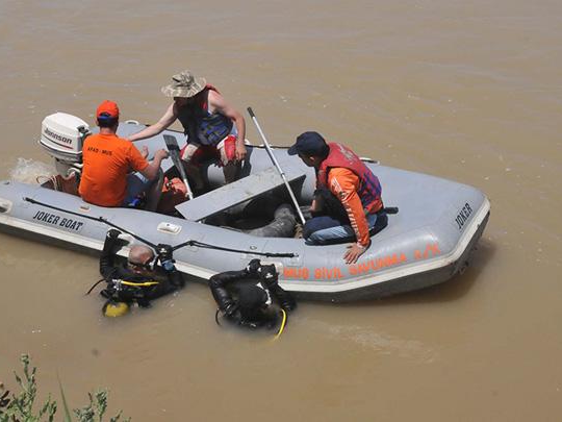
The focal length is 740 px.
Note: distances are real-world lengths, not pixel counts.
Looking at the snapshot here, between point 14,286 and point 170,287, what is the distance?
4.25 ft

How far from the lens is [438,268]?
4949 mm

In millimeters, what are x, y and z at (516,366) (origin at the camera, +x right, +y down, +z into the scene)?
(1504, 991, 4805)

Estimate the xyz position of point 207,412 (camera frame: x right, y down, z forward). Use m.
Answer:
(-0.45, 1.23, 4.52)

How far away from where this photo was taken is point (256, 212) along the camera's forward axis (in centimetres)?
614

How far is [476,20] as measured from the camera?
10322 mm

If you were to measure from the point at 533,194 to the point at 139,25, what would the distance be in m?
6.39

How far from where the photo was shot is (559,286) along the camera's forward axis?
216 inches

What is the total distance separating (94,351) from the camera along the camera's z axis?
4985mm

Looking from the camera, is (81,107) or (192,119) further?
(81,107)

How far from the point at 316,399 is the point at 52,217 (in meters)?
2.63

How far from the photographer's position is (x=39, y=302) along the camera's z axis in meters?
5.48

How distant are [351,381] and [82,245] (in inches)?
93.8

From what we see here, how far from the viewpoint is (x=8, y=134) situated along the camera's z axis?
7987 mm

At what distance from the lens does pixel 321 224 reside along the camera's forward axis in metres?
5.22

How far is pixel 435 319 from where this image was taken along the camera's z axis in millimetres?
5200

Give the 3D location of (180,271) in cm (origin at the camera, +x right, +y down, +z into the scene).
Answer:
(-74, 45, 544)

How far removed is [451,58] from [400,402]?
577 cm

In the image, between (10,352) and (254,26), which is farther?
(254,26)

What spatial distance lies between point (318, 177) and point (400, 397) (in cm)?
148

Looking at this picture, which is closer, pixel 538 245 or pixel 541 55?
pixel 538 245

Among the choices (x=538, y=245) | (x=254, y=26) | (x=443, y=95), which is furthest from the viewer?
(x=254, y=26)

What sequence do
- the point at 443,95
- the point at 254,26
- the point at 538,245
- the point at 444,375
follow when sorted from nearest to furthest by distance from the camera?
the point at 444,375 < the point at 538,245 < the point at 443,95 < the point at 254,26
